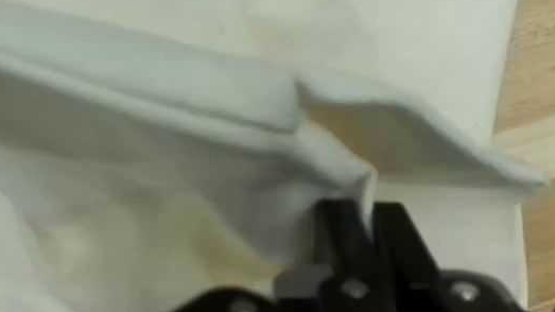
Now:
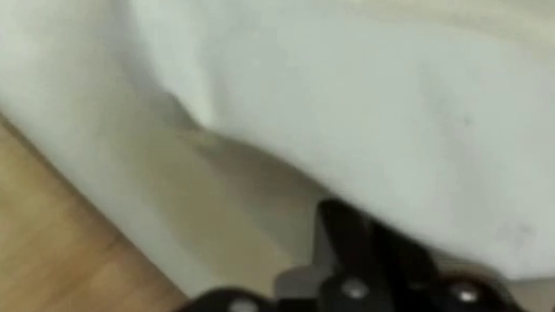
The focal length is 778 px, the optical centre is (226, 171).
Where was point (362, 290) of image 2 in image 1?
on the gripper
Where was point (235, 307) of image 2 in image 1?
on the gripper
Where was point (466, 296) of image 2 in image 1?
on the gripper
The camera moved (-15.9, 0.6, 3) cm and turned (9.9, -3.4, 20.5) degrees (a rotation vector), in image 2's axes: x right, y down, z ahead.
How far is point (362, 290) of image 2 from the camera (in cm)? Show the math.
Same point in image 1: it moves with the camera, so can't triangulate
Estimated depth: about 12.6 cm
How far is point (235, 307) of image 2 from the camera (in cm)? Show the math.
Same point in image 1: it moves with the camera, so can't triangulate
Estimated depth: about 11.8 cm
